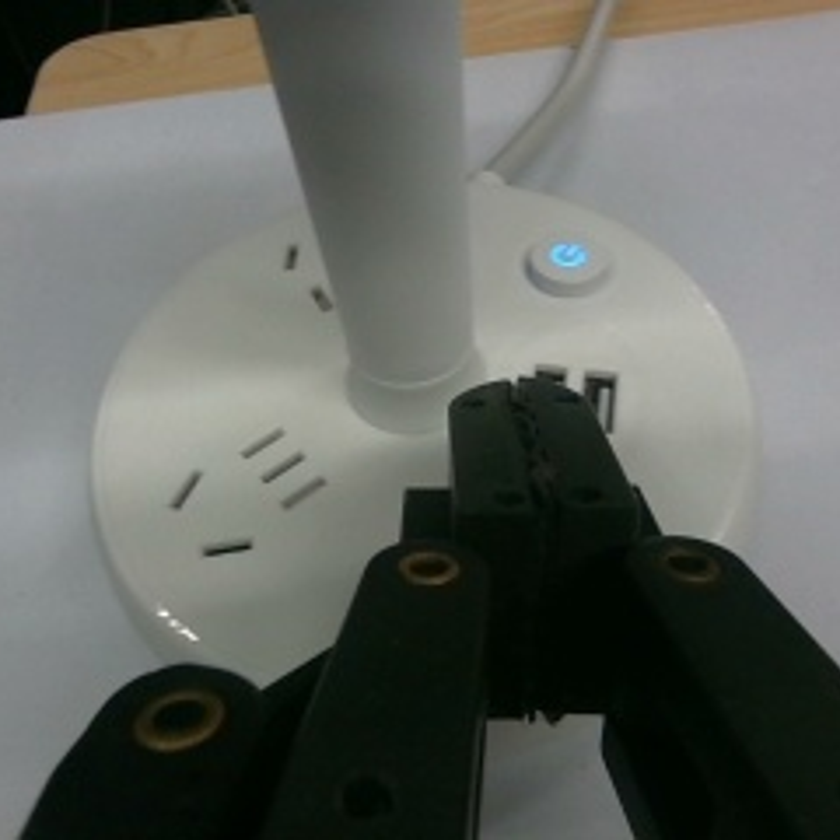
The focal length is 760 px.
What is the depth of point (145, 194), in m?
0.220
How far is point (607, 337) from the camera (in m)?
0.137
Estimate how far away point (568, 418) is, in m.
0.096
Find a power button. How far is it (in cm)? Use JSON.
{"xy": [568, 264], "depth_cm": 14.5}
